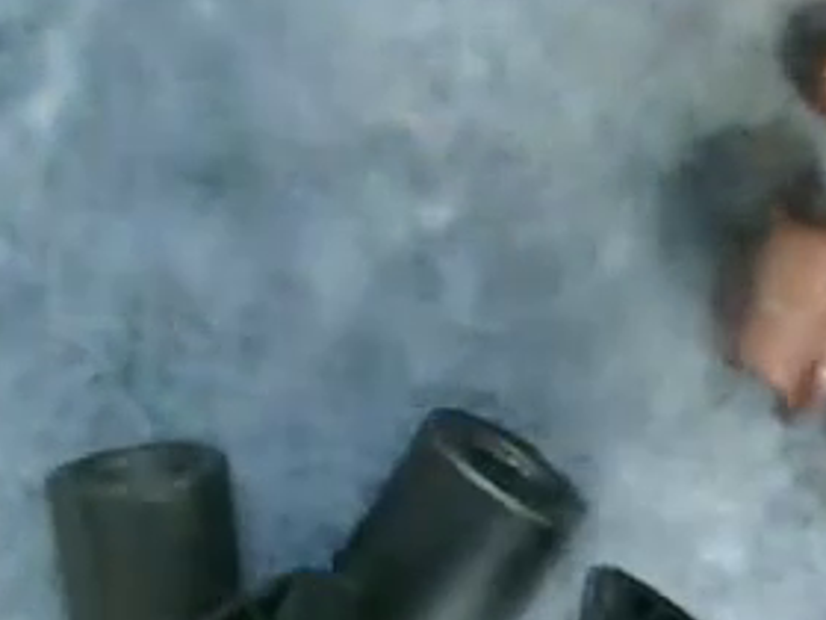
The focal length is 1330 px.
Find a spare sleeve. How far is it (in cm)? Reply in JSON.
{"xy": [140, 553], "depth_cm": 12.5}
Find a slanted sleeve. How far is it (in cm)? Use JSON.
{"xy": [467, 509], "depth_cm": 12.2}
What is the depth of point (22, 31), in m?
0.131
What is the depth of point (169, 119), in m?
0.131
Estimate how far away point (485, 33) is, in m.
0.125
